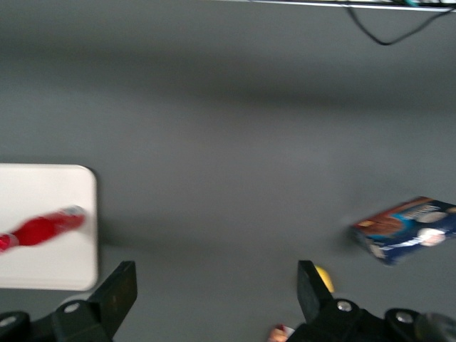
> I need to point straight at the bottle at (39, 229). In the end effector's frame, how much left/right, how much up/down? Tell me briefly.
Shift 316 millimetres left and 84 millimetres down.
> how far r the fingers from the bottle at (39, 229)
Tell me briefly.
roughly 440 millimetres
